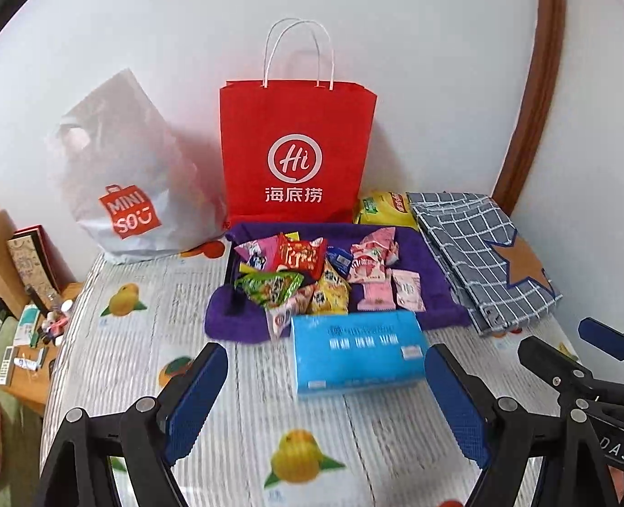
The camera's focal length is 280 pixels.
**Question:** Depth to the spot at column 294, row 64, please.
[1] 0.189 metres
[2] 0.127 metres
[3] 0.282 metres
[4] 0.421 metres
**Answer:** [4] 0.421 metres

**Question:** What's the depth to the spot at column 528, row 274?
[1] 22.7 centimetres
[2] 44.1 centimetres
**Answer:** [2] 44.1 centimetres

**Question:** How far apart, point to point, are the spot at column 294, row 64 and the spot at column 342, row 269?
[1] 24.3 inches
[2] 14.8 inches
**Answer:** [2] 14.8 inches

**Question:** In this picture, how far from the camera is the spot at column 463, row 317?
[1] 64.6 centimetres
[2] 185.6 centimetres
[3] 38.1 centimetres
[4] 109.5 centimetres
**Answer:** [3] 38.1 centimetres

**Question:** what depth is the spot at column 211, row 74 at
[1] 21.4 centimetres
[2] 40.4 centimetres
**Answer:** [2] 40.4 centimetres

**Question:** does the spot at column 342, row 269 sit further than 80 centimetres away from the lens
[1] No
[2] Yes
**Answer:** [1] No

